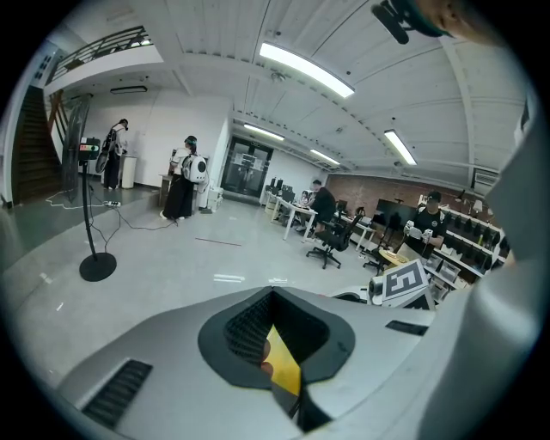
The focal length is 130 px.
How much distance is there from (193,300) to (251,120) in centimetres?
425.5

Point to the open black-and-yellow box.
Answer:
[284, 369]

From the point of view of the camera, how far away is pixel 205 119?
2326 millimetres

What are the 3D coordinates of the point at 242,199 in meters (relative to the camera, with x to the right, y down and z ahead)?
(-1.383, -0.817, 5.340)

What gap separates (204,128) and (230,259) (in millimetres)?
2927

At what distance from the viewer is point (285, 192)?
3.263 metres

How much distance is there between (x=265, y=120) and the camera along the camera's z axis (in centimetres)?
329.7

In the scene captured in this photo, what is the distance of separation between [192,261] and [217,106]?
3309 mm

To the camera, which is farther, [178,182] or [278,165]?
[278,165]

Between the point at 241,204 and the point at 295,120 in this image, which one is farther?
the point at 241,204

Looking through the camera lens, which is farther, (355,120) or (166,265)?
(355,120)

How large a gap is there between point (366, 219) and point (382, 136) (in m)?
2.440

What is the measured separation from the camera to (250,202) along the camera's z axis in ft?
17.686

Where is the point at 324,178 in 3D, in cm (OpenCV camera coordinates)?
(215.4, -180.4, 537.6)

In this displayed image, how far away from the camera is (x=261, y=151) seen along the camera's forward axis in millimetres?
4897

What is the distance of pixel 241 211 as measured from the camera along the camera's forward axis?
3.951 m

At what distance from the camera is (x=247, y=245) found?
2120mm

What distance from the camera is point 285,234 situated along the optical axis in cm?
275.7
